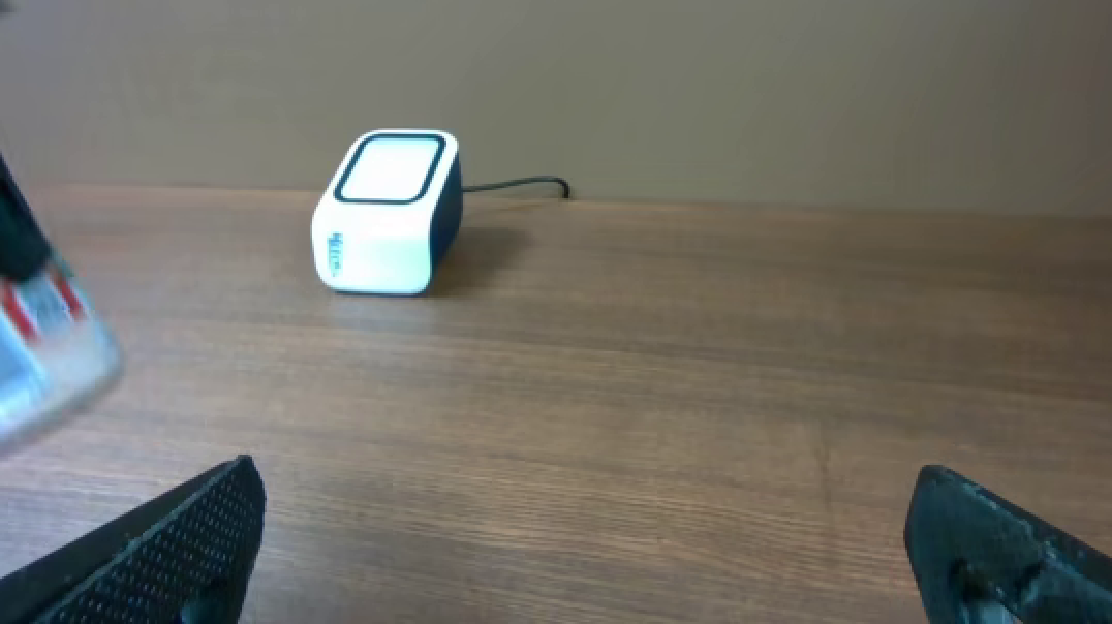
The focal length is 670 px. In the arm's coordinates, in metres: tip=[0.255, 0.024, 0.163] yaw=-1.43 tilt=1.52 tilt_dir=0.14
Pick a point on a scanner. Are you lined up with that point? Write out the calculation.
Scanner: pixel (389, 209)
Where the gripper would land, going straight down: below the picture
Gap right in the picture ≈ -0.140 m
Gap up in the picture ≈ 0.363 m
Picture right, in the arm's axes = (cos(yaw), sin(yaw)) = (cos(-1.43), sin(-1.43)) = (0.140, -0.990)
Picture up, in the arm's axes = (-sin(yaw), cos(yaw)) = (0.990, 0.140)
Move = gap right * picture right + gap up * picture up = -0.140 * (0.140, -0.990) + 0.363 * (0.990, 0.140) = (0.340, 0.189) m
Goal = tip + move = (0.255, 0.024) + (0.340, 0.189) = (0.595, 0.213) m
Length of the move = sqrt(0.340^2 + 0.189^2) = 0.389 m
Lined up (within 0.02 m)? 0.389 >= 0.02, so no
